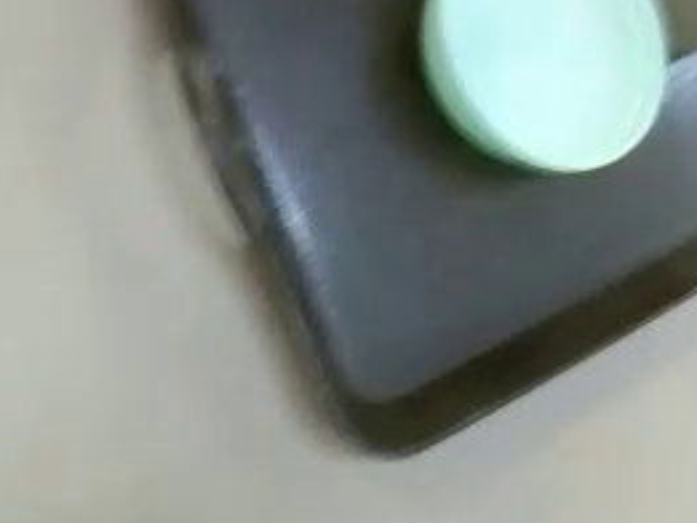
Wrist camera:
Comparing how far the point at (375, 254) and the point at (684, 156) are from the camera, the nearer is the point at (375, 254).
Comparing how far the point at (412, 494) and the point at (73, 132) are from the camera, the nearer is the point at (73, 132).
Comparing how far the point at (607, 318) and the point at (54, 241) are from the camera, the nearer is the point at (54, 241).
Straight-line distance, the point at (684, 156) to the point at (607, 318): 5 inches.
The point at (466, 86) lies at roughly 16 inches from the camera.
